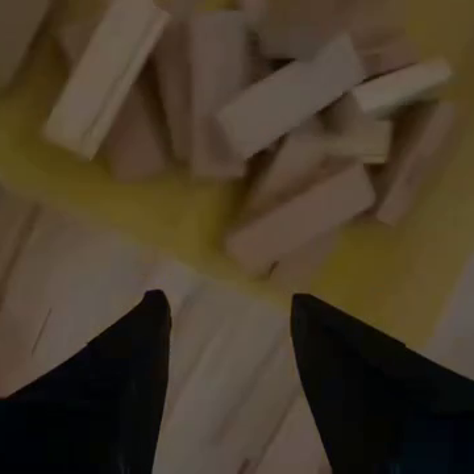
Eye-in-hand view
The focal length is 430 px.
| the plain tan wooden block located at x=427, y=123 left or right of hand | Right. |
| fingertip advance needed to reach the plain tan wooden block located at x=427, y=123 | 14.3 cm. |
